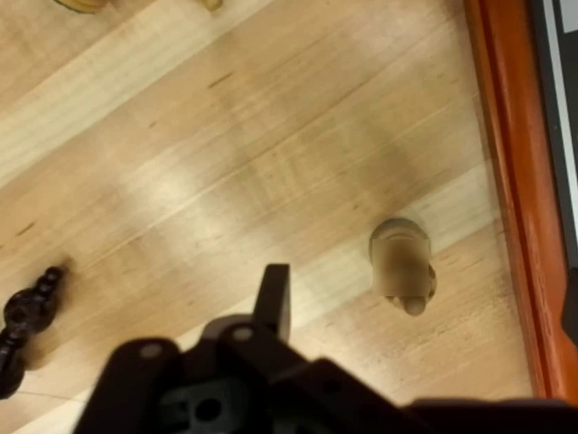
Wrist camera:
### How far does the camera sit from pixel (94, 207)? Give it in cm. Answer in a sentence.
The distance from the camera to pixel (94, 207) is 24.9 cm.

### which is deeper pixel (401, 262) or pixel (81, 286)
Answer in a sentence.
Depth comparison of pixel (401, 262) and pixel (81, 286): the farther is pixel (81, 286).

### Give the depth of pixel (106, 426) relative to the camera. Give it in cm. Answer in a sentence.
Pixel (106, 426) is at a depth of 8.7 cm.

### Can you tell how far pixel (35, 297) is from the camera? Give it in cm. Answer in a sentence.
The distance from the camera to pixel (35, 297) is 24.7 cm.

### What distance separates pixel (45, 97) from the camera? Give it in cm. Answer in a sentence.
The range from the camera to pixel (45, 97) is 24.0 cm.

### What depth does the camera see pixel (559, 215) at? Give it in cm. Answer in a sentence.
Measured from the camera, pixel (559, 215) is 19.9 cm away.

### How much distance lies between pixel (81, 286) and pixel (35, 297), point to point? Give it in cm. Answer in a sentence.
The real-world distance between pixel (81, 286) and pixel (35, 297) is approximately 2.0 cm.

